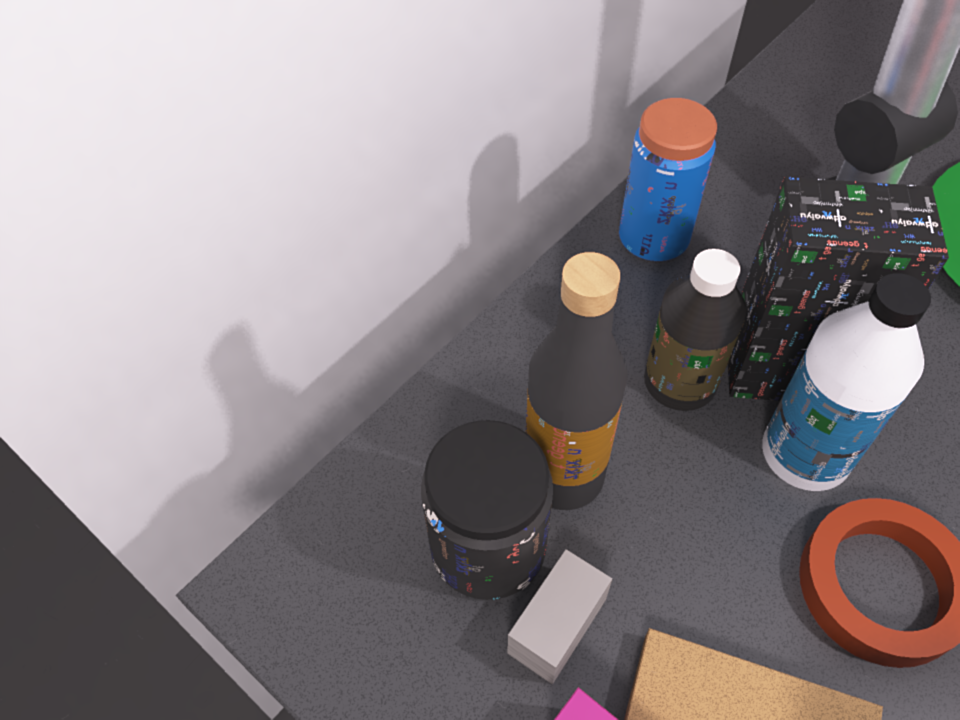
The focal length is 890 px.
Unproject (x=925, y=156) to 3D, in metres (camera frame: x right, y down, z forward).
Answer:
(0.416, -0.190, 0.835)

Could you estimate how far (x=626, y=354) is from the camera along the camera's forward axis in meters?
0.717

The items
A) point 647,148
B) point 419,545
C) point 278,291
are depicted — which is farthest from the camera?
point 278,291

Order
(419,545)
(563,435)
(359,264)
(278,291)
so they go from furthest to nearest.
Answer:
(359,264) > (278,291) > (419,545) > (563,435)

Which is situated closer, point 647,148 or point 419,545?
point 419,545

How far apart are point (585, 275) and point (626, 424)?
0.241 meters

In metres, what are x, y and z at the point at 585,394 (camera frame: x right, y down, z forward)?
(0.061, 0.020, 0.520)

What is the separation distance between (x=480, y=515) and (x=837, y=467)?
0.873 ft

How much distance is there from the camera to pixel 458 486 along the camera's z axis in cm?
52.9

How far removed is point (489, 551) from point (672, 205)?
329mm

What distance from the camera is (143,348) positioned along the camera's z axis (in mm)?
666

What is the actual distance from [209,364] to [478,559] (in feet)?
1.047

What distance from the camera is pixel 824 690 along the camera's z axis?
552 mm

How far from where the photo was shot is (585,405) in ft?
1.722

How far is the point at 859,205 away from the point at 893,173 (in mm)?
166

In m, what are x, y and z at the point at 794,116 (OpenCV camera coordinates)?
(0.305, -0.236, 0.868)

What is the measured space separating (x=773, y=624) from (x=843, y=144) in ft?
1.206

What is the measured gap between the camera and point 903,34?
613mm

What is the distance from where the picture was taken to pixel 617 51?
993mm

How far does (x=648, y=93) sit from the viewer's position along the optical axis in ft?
3.684

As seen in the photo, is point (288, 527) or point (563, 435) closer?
point (563, 435)

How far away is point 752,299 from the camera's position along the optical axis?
25.22 inches
